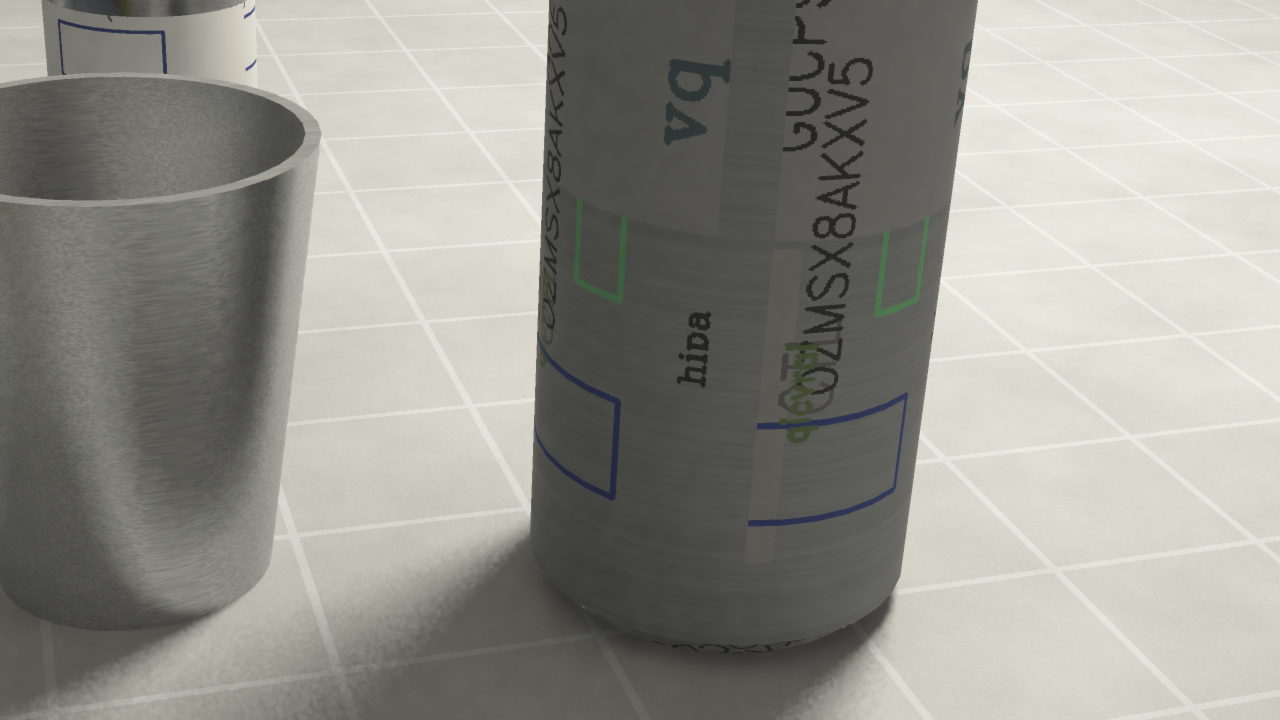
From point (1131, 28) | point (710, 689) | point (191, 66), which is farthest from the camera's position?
point (1131, 28)

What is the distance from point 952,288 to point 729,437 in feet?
0.724

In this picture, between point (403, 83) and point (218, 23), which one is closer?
point (218, 23)

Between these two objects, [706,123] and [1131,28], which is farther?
[1131,28]

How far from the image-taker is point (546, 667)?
35.7 cm

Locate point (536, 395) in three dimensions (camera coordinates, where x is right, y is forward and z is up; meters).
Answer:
(-0.021, 0.372, -0.007)

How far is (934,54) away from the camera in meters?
0.320

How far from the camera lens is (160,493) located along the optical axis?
1.133 ft

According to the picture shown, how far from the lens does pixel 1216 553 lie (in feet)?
1.348

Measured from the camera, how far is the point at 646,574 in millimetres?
354

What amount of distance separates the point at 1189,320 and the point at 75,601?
32.2 centimetres

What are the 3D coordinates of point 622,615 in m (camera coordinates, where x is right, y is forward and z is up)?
(-0.003, 0.360, -0.049)

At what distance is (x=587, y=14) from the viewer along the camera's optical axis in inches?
12.64

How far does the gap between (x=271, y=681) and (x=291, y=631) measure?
1.7cm

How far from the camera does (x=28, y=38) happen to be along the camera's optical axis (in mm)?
721

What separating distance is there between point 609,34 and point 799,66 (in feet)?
0.111

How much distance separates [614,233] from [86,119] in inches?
4.75

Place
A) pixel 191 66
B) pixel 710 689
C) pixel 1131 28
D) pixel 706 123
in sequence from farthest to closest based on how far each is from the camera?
1. pixel 1131 28
2. pixel 191 66
3. pixel 710 689
4. pixel 706 123

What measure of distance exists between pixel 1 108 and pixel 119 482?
82 millimetres

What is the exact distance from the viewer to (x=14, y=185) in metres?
0.372

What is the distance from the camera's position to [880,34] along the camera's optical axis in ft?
1.018

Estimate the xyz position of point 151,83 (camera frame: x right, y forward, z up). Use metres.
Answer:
(-0.099, 0.378, 0.056)

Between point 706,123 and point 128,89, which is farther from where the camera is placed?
point 128,89
